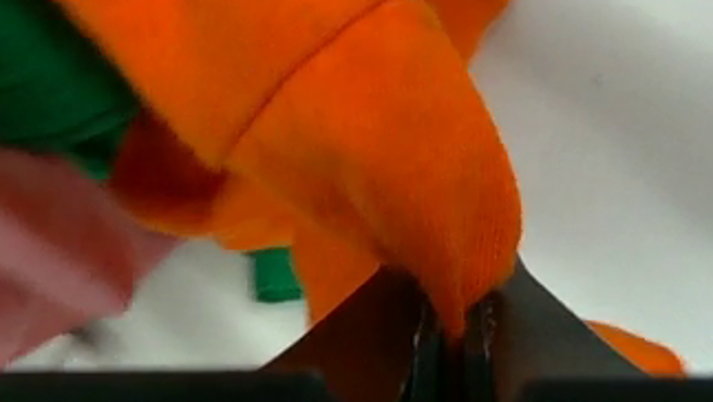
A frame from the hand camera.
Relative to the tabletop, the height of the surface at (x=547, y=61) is 0mm.
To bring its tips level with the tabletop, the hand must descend 266mm.
